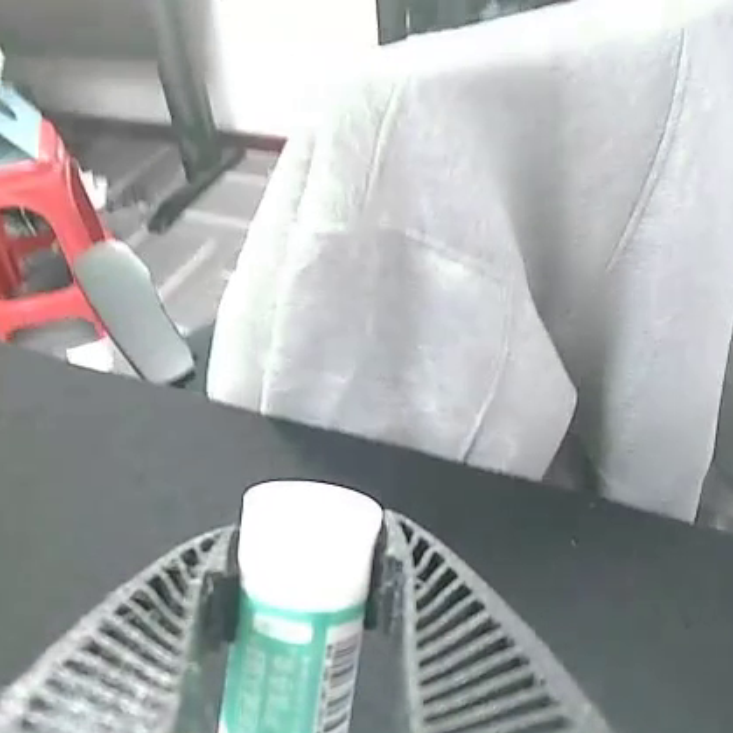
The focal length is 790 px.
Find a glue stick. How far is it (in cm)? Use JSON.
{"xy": [308, 534], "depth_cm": 12.5}
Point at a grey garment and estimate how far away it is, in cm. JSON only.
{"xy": [588, 200], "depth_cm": 53.0}
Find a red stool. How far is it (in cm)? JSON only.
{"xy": [44, 184], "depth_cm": 186.7}
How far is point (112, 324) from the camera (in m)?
0.808
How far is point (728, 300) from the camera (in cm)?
59.6
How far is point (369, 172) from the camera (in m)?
0.441
